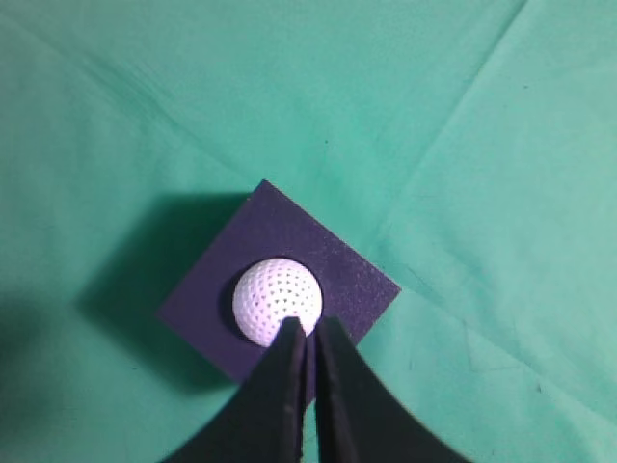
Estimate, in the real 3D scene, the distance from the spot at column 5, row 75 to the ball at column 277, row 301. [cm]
25.7
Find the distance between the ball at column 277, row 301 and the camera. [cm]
21.0
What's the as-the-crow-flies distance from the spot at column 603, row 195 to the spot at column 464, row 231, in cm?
9.0
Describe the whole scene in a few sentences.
A white dimpled ball, which looks like a golf ball, sits on top of a dark, square-topped block. The block rests on a creased green cloth and casts a shadow to its left. Dark gripper fingers reach in from the bottom edge of the view.
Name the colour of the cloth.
The cloth is green.
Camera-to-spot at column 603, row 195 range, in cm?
30.4
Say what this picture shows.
It shows a view from above of a white dimpled ball on a dark block, with dark gripper fingers in front of it and a green cloth underneath.
